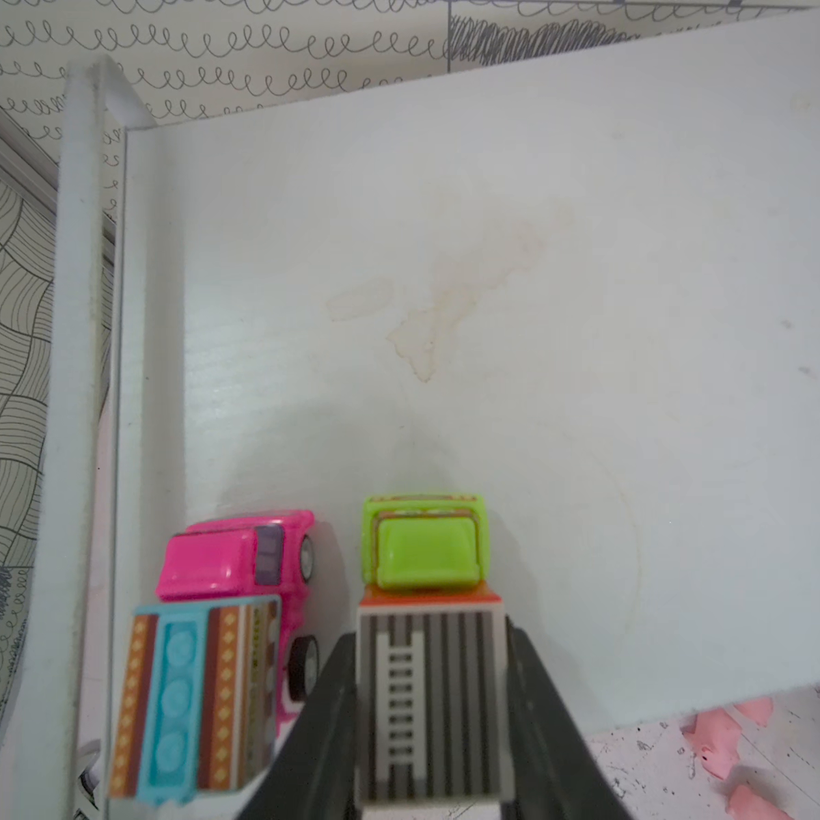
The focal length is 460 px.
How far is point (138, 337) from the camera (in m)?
0.140
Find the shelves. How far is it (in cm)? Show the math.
Position in the image: (637, 320)
Opposite edges: (533, 60), (650, 719)
Span in the image = √((650 − 533)² + (719 − 60)²) = 669 px
Physical span ≈ 19.5 cm
Distance from the camera = focal length × physical span ÷ span in the image = 460 × 19.5 ÷ 669 = 13.4 cm
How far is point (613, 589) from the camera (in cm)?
11.5
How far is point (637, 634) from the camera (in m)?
0.112
